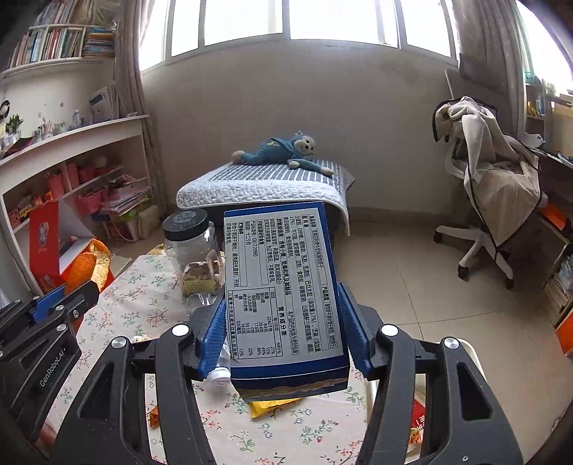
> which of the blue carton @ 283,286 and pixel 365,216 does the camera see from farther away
pixel 365,216
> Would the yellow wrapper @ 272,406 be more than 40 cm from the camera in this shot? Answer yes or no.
no
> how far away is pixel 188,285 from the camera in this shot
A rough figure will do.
42 cm
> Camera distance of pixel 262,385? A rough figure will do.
9 cm
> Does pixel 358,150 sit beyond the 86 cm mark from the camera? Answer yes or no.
yes
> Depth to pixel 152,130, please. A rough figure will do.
110 cm
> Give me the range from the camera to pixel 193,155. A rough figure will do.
122 cm
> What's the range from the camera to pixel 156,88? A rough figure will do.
101 cm
